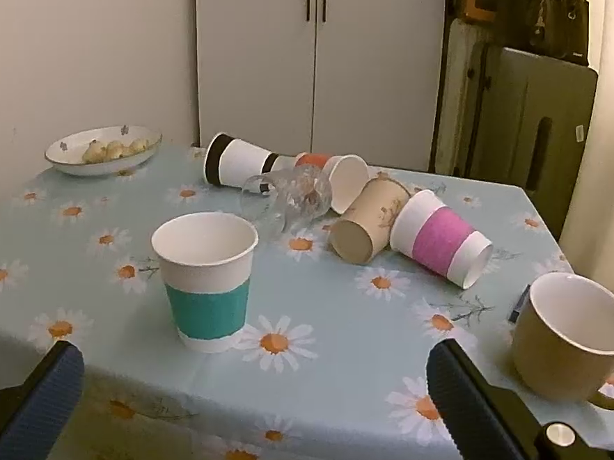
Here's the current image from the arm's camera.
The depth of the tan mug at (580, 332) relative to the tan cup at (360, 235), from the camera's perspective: closer.
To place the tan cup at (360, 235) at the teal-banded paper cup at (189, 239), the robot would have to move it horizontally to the left in the image.
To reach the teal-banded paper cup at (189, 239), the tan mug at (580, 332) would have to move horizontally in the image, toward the left.
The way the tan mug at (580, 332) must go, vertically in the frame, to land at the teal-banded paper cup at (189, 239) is up.
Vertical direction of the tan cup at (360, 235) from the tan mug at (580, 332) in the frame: up
